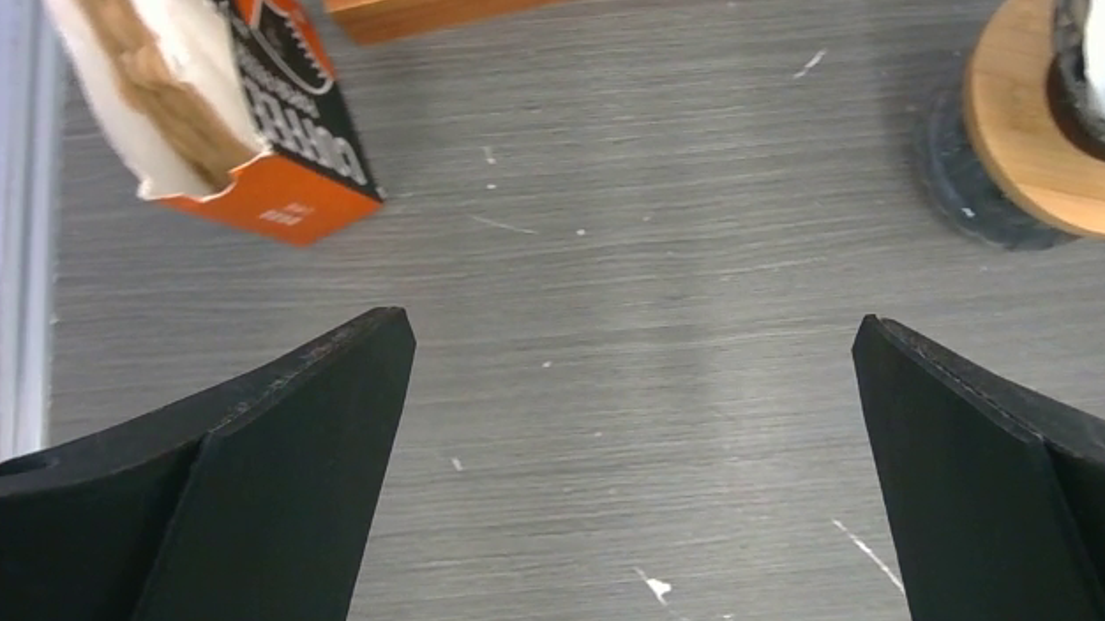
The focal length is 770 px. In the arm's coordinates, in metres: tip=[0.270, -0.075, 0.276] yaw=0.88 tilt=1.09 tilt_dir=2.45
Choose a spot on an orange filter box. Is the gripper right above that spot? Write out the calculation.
Orange filter box: at (191, 41)
Where the gripper would land: (637, 379)
Offset right in the picture ≈ -0.187 m
Offset up in the picture ≈ 0.137 m
Picture right, in the arm's axes = (cos(yaw), sin(yaw)) = (cos(0.88), sin(0.88)) = (0.637, 0.771)
Picture up, in the arm's axes = (-sin(yaw), cos(yaw)) = (-0.771, 0.637)
Move = offset right · picture right + offset up · picture up = -0.187 · (0.637, 0.771) + 0.137 · (-0.771, 0.637) = (-0.225, -0.057) m
Goal = tip + move = (0.270, -0.075) + (-0.225, -0.057) = (0.045, -0.132) m
Length of the move = √((-0.225)² + (-0.057)²) = 0.232 m
Lined up (within 0.02 m)? 0.232 ≥ 0.02, so no
